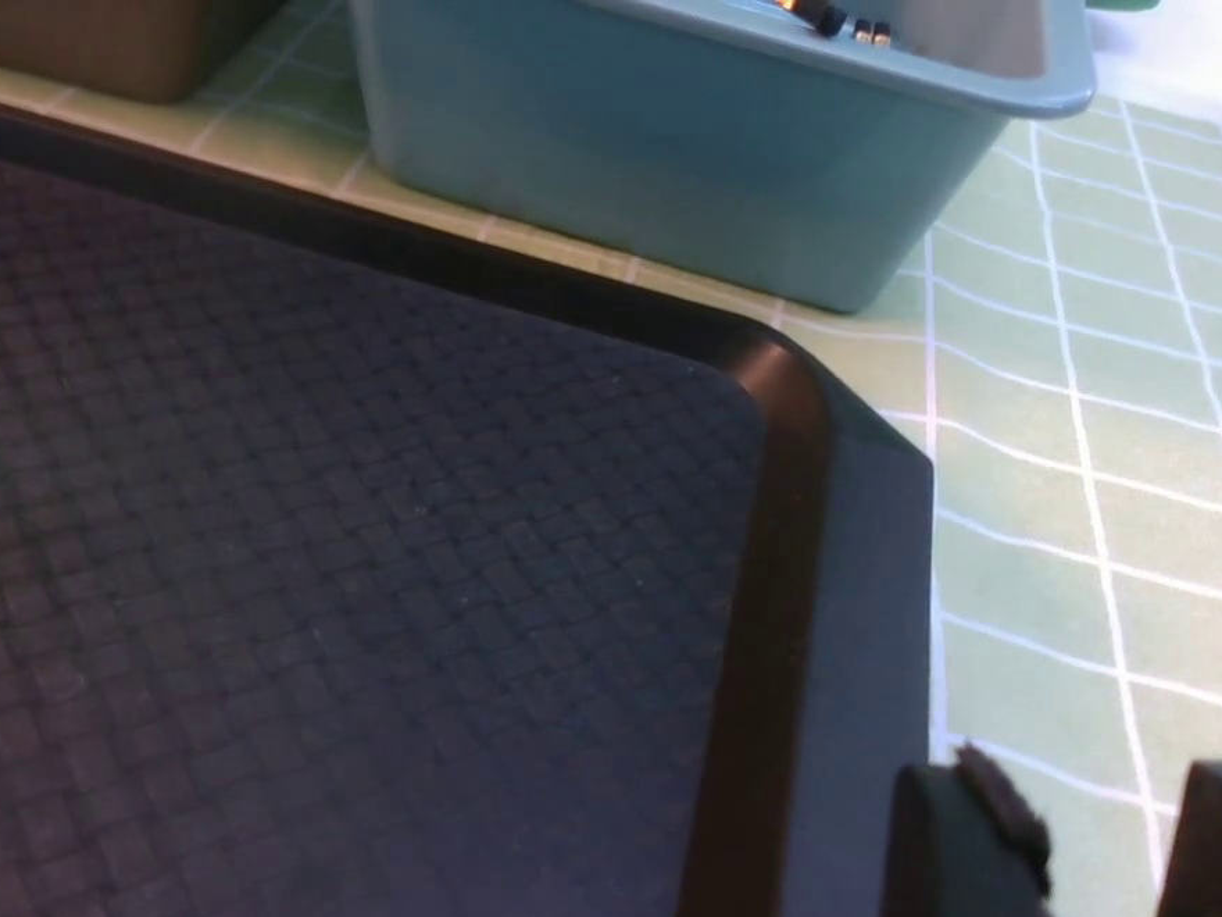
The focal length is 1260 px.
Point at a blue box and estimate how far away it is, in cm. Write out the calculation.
Pixel: (675, 154)
Edges: (372, 157), (982, 157)
Size in pixels = 982 - 372 = 610 px
True size ≈ 19.0 cm
Depth = focal length * true size / size in pixels = 1260 * 19.0 / 610 = 39.2 cm
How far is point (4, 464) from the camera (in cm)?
29.0
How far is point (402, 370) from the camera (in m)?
0.34
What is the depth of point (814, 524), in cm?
30.6
